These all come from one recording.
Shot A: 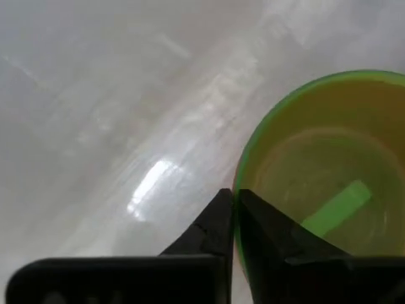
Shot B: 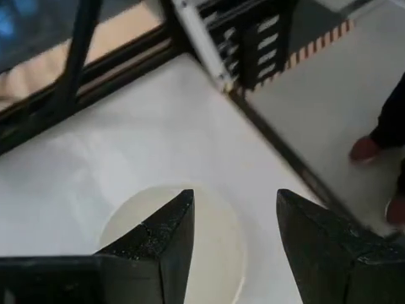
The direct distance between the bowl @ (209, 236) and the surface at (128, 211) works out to 10.5 centimetres.
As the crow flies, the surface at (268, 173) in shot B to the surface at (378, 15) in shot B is 173.9 centimetres.
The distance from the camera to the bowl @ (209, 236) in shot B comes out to 32.8 centimetres.
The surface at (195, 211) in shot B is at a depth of 34.5 centimetres.
